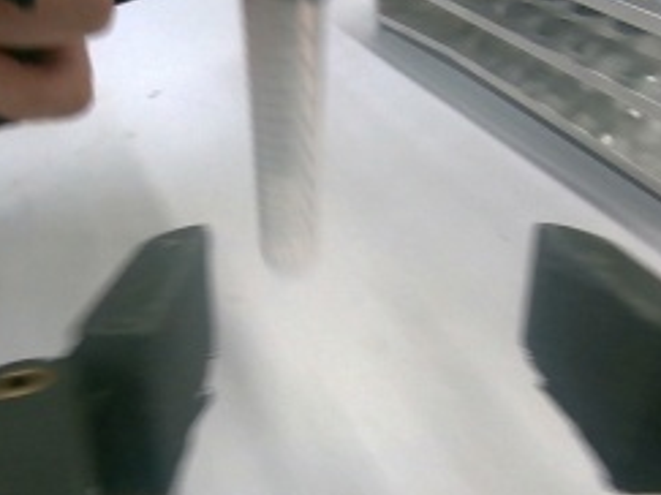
The Euclidean distance from the surface at x=545, y=322 to the surface at x=235, y=175 measures 0.221 metres.
Of the surface at x=621, y=169 and the surface at x=545, y=322, the lower depth value goes to the surface at x=545, y=322.
The surface at x=235, y=175 has a depth from the camera of 0.296 metres.
Between the surface at x=69, y=42 and the surface at x=637, y=1, the one that lies farther from the camera is the surface at x=637, y=1.
The depth of the surface at x=550, y=175 is 0.264 metres.
Measured from the camera, the surface at x=594, y=393 is 0.084 metres away.
